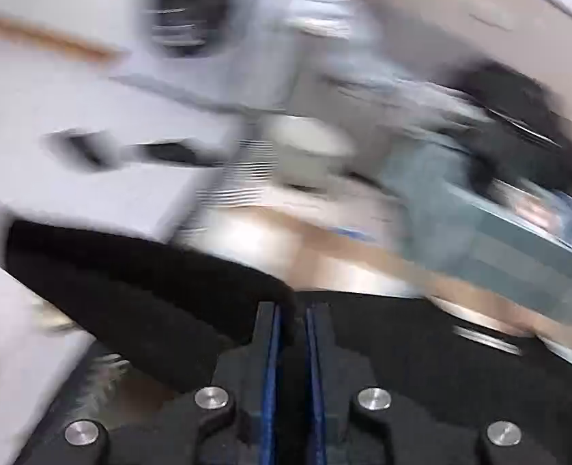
the surface at (185,170) z-depth	5 feet.
Euclidean the surface at (474,161)–the surface at (282,263)	3 feet.
depth reading for the surface at (375,104)	5 feet.
depth reading for the surface at (474,161)	4 feet.
